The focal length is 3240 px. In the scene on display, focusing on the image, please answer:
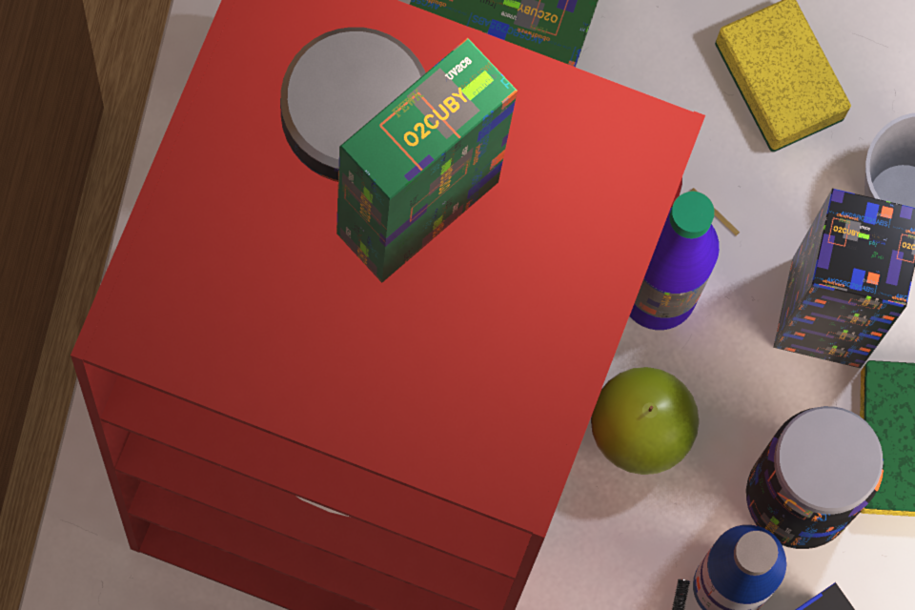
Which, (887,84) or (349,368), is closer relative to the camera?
(349,368)

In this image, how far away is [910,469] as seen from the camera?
8.045 feet

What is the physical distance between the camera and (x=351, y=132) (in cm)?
181.9

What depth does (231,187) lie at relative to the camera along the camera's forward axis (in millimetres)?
1844

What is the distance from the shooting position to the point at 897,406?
246.3cm

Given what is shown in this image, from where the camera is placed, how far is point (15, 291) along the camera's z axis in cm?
313.9

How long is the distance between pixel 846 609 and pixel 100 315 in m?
0.768

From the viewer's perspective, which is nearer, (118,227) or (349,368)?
(349,368)

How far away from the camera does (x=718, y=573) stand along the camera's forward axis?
2.337 m

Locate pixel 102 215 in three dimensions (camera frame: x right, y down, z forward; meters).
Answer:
(-0.380, -0.095, 3.466)

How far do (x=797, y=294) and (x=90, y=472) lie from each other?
21.58 inches

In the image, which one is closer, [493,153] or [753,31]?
[493,153]

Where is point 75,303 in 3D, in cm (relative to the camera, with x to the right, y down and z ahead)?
(-40.5, -0.2, 344.1)

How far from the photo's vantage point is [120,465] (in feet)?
6.965

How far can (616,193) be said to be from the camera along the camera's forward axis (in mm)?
1853

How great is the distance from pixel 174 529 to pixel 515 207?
0.529 m

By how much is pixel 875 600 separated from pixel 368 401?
0.753m
